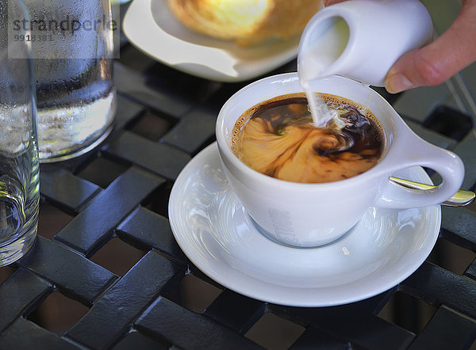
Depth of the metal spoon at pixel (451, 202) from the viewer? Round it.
59 cm
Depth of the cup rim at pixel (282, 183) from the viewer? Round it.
52 cm
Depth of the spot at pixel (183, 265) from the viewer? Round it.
57 cm
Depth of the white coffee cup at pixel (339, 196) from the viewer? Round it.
53 cm
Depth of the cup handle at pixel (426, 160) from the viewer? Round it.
53 cm
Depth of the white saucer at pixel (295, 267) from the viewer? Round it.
55 cm
